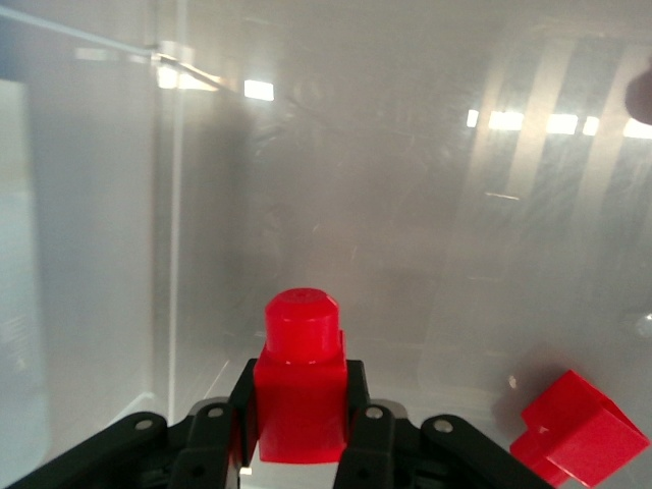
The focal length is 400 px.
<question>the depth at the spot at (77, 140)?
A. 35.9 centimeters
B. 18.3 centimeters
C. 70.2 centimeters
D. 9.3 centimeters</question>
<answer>B</answer>
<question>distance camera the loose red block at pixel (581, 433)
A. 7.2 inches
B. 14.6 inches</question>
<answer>A</answer>
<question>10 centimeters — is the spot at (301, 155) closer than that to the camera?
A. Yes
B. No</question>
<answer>B</answer>
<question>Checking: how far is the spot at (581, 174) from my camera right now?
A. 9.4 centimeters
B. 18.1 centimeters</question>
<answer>B</answer>
